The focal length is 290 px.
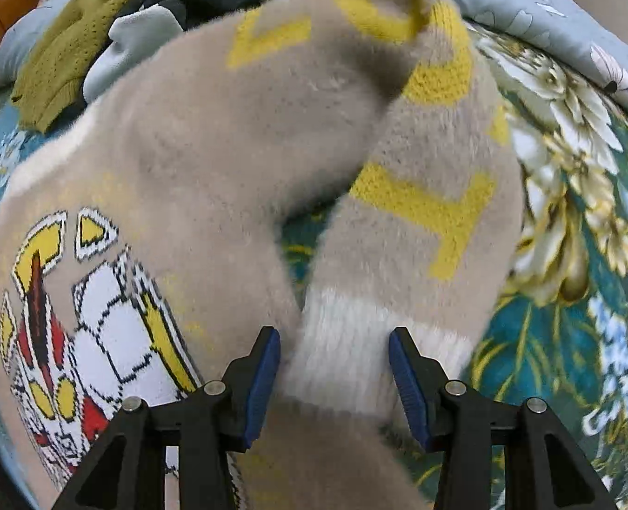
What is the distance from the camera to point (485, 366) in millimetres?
122

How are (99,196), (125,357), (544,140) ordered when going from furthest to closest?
(544,140) → (99,196) → (125,357)

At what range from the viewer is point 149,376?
0.369 feet

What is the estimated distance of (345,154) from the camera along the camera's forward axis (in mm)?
137

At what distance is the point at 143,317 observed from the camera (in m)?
0.12

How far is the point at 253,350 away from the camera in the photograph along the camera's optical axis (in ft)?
0.31

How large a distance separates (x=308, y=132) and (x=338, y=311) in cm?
8.9

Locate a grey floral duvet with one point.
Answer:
[543,12]

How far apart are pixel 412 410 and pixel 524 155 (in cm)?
20.4

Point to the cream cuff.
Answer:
(348, 342)

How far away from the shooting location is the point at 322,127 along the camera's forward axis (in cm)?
13.5

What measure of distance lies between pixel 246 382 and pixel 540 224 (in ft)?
0.65

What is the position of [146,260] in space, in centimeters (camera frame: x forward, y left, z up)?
(12.8, 8.6, -0.2)

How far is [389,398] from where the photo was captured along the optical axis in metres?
0.11

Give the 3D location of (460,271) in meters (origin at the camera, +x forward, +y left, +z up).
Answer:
(0.111, -0.063, -0.007)

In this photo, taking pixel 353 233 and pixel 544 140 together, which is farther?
pixel 544 140

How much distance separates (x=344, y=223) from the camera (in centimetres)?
11.7

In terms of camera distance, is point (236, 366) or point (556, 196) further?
point (556, 196)

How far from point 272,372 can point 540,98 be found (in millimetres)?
335
